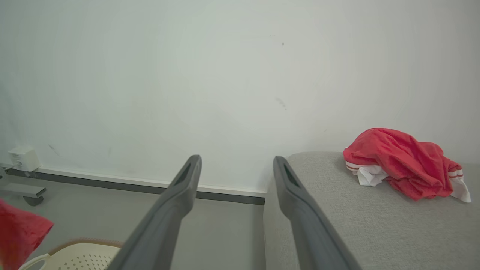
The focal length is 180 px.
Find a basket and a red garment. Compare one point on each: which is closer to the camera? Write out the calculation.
Basket: at (87, 253), depth ≈ 42.9 cm
Red garment: at (410, 159), depth ≈ 28.5 cm
Depths: 28.5 < 42.9
Answer: red garment
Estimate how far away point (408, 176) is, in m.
0.286
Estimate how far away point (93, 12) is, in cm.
49.7
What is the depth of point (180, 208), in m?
0.079
